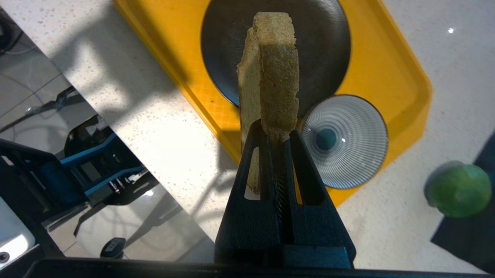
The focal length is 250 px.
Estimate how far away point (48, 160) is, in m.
0.62
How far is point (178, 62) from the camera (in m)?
0.32
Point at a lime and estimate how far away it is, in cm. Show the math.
Pixel: (458, 189)
Edges: (442, 213), (475, 165)
Span in the image = √((475 − 442)² + (213 − 165)²) = 58 px
Physical span ≈ 8.1 cm
Depth = focal length × physical span / span in the image = 250 × 8.1 / 58 = 34.9 cm
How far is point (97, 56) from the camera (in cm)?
30.4
